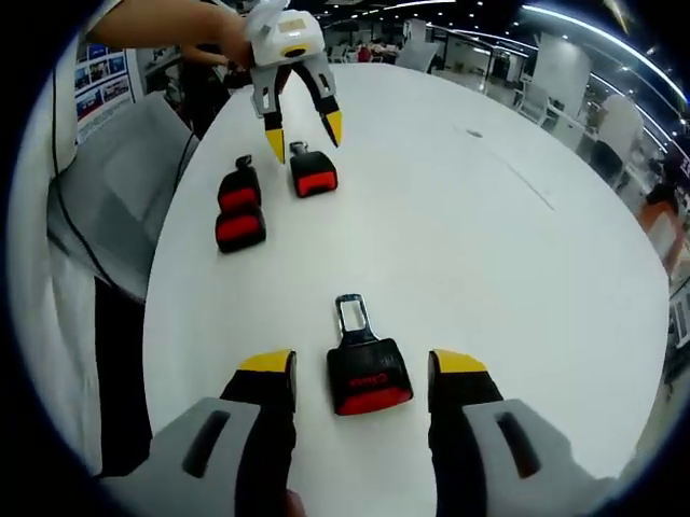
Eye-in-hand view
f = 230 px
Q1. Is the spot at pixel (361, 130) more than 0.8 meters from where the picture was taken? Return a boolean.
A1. false

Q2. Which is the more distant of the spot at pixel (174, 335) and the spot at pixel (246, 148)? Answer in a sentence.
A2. The spot at pixel (246, 148) is deeper.

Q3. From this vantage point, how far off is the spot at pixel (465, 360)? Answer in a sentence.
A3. Its depth is about 0.089 meters.

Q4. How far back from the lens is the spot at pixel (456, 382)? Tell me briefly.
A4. Looks like 0.074 meters.

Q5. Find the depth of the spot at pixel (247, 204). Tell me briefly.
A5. 0.219 meters from the camera.

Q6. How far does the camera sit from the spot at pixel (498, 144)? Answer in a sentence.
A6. I'd say 0.392 meters.

